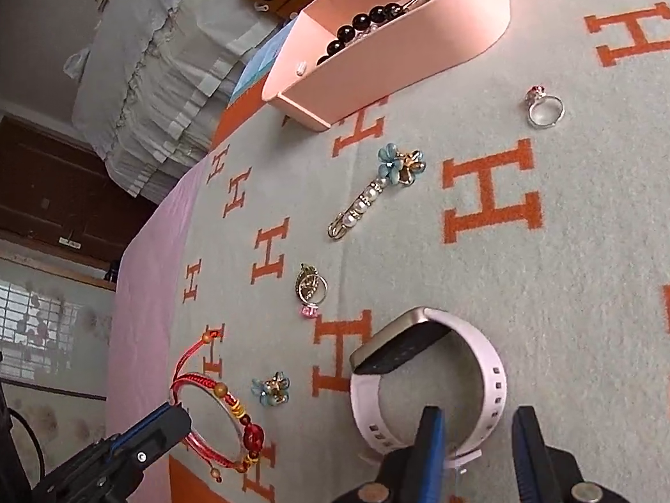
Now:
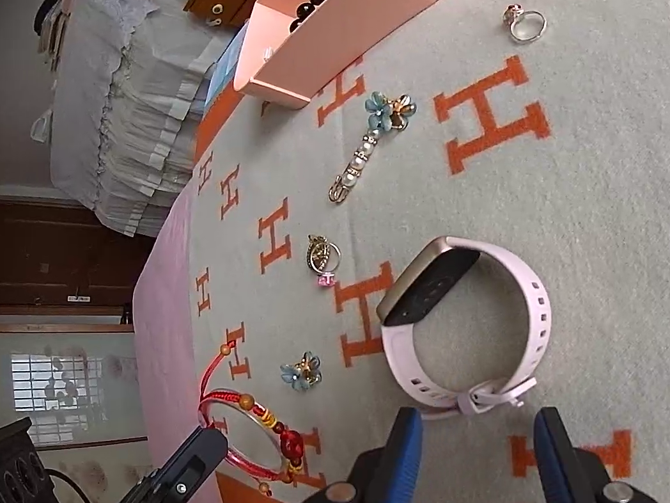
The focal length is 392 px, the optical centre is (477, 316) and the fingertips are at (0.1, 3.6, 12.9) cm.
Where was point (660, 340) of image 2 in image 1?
[599, 440]
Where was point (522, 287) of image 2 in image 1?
[483, 370]
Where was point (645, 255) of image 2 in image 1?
[602, 361]
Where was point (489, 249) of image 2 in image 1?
[460, 328]
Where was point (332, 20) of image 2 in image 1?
[367, 55]
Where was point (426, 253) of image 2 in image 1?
[403, 319]
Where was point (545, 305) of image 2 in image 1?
[502, 389]
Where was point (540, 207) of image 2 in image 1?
[517, 296]
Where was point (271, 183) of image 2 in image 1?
[277, 198]
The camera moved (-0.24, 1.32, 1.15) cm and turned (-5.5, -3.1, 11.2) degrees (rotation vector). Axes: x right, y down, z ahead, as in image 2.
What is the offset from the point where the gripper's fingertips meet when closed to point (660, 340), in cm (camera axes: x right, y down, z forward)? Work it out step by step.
Match in image 1: (599, 440)
Lens distortion: too large to triangulate
Depth ≈ 11.1 cm
Right of the camera ≈ 5.6 cm
Down from the camera ≈ 0.7 cm
From the fingertips = (right, down, depth) - fingertips = (5.6, 0.7, 11.1) - (0.1, 3.6, 12.9) = (5.5, -2.9, -1.8) cm
Between the fingers? no
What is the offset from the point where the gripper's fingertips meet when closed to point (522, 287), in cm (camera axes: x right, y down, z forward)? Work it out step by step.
Match in image 1: (483, 370)
Lens distortion: small
Without the rotation = (483, 370) rotated by (5.5, 3.1, -11.2) degrees = (511, 328)
Shift in y = 328 - 287 = 41 px
Pixels from centre = 328 - 316 = 12 px
Depth = (focal length * move down - pixels from centre * move ahead) / shift = (392 * 1.32 - 12 * 1.15) / 41 = (517.44 - 13.8) / 41 = 503.64 / 41 = 12.3 cm
Right of the camera = (x - centre x) * depth / focal length = (522 - 477) * 12.3 / 392 = 1.4 cm
Down from the camera = (y - centre y) * depth / focal length = (287 - 316) * 12.3 / 392 = -0.9 cm
From the fingertips = (right, down, depth) - fingertips = (1.4, -0.9, 12.3) - (0.1, 3.6, 12.9) = (1.3, -4.5, -0.6) cm
Between the fingers? no
